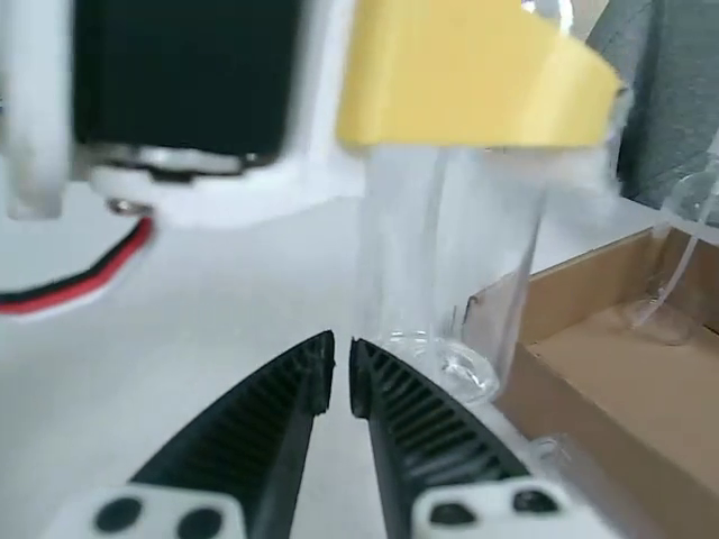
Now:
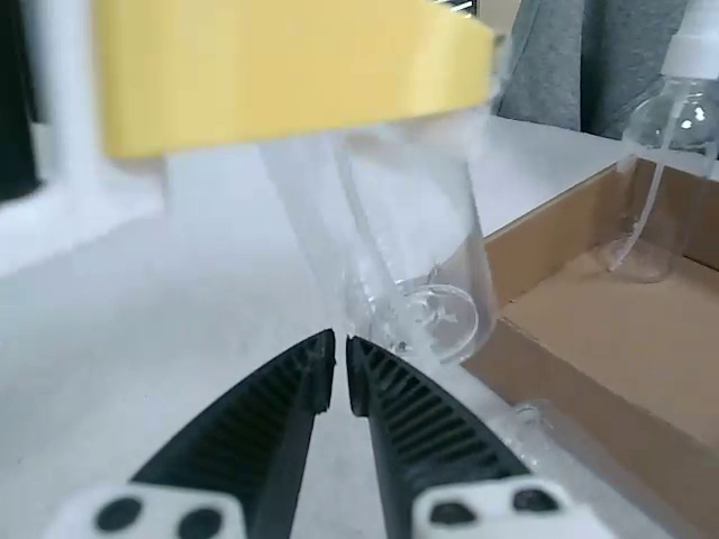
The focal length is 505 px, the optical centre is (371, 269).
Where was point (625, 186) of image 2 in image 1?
[656, 252]
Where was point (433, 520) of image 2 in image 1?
on the gripper
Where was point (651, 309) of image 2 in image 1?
[669, 369]
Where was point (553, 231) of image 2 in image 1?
[583, 283]
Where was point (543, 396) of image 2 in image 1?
[564, 435]
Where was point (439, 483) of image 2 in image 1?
on the gripper
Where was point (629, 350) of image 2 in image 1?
[646, 405]
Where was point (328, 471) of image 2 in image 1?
[352, 474]
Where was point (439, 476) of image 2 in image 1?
on the gripper
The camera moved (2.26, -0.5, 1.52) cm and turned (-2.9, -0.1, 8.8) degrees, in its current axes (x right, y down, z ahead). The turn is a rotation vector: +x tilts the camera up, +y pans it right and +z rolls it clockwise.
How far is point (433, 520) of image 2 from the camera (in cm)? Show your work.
In image 1: it moves with the camera, so can't triangulate
Depth ≈ 7.3 cm
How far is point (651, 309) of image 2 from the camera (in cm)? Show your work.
In image 1: (669, 369)
Lens distortion: small
With the camera's turn undone = (669, 369) rotated by (2.9, 0.1, -8.8) degrees = (678, 296)
Shift in x = 678 − 651 = 27 px
Pixels from centre = 678 − 371 = 307 px
Depth = (focal length × move right − pixels from centre × move ahead) ÷ shift = (505 × 2.26 − 307 × 1.52) ÷ 27 = (1141.3 − 466.64) ÷ 27 = 674.66 ÷ 27 = 25.0 cm
